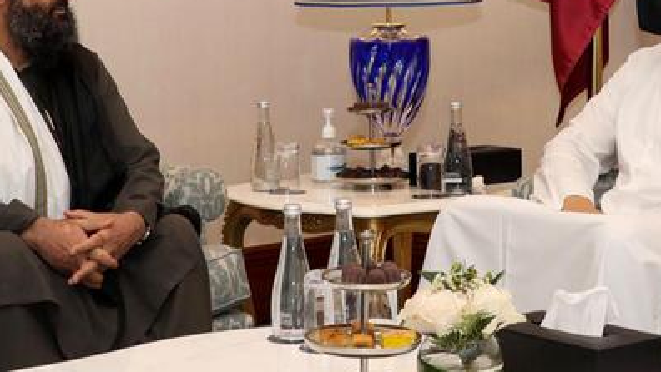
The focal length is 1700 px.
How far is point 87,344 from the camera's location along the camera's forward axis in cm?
437

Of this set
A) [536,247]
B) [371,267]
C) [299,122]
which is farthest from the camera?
[299,122]

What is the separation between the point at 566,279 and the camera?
4.49 m

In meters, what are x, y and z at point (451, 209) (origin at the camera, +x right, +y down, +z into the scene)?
(0.34, 0.07, 4.75)

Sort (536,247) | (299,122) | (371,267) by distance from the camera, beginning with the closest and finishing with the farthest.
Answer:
(371,267) < (536,247) < (299,122)

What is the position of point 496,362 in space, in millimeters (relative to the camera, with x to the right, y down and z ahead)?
(314, 334, 3214)

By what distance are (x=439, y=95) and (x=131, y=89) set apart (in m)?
1.37

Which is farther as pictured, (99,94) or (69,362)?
(99,94)

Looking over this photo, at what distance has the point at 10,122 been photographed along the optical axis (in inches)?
183

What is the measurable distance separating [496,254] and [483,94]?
2147 millimetres

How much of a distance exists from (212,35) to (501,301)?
3.15m

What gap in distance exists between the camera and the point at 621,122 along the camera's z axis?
16.3ft

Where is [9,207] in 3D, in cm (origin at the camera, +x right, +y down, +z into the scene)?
(-84, 6, 446)

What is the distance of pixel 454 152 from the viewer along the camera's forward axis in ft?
17.3

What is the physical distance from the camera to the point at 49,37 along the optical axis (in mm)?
4704

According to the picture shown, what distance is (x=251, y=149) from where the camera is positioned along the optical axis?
6317 millimetres

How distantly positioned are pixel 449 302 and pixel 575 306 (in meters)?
0.31

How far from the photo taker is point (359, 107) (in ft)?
17.7

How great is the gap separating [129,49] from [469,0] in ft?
4.14

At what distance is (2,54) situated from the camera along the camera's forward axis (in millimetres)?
4729

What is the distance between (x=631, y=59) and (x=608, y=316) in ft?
3.68

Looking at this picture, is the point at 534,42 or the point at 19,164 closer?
the point at 19,164

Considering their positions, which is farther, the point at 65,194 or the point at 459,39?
the point at 459,39
